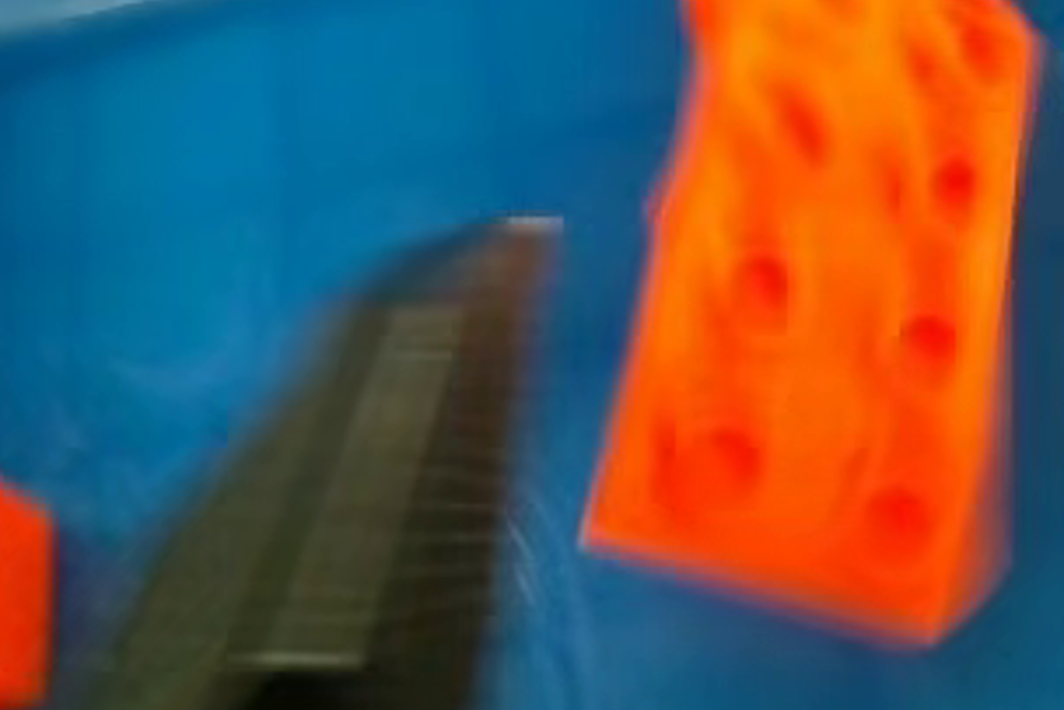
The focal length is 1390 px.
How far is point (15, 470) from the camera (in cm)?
15.8
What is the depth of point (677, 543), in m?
0.12
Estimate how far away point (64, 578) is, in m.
0.15
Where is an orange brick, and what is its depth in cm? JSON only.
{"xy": [834, 278], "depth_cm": 13.3}
